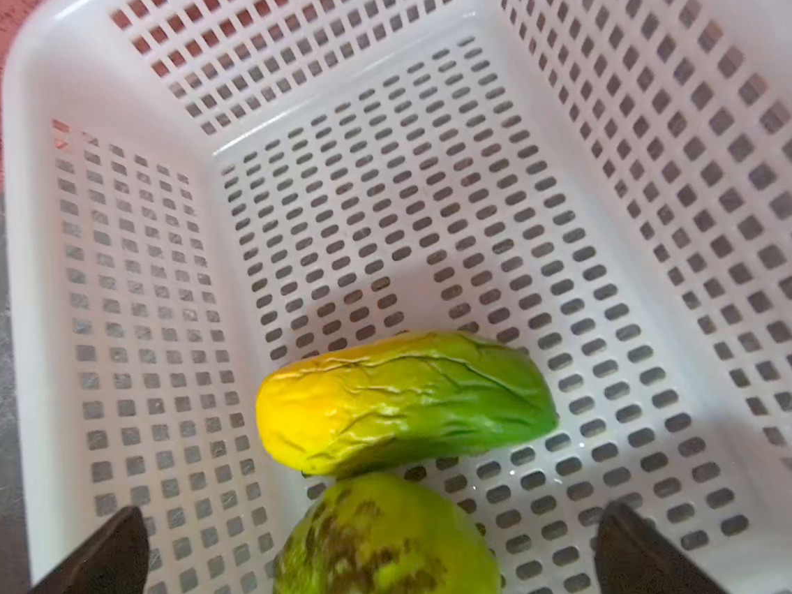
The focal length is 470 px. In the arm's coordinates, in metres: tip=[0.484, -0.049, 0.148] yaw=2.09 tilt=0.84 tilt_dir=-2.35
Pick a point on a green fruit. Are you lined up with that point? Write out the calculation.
Green fruit: pixel (392, 583)
Spot straight below the gripper: (426, 502)
Offset right in the picture ≈ -0.007 m
Offset up in the picture ≈ -0.019 m
Picture right, in the arm's axes = (cos(yaw), sin(yaw)) = (cos(2.09), sin(2.09)) = (-0.496, 0.868)
Picture up, in the arm's axes = (-sin(yaw), cos(yaw)) = (-0.868, -0.496)
Move = offset right × picture right + offset up × picture up = -0.007 × (-0.496, 0.868) + (-0.019) × (-0.868, -0.496) = (0.020, 0.003) m
Goal = tip + move = (0.484, -0.049) + (0.020, 0.003) = (0.504, -0.046) m
Distance to move = √(0.020² + 0.003²) = 0.02022 m
Lined up (within 0.02 m)? 0.02022 ≥ 0.02, so no
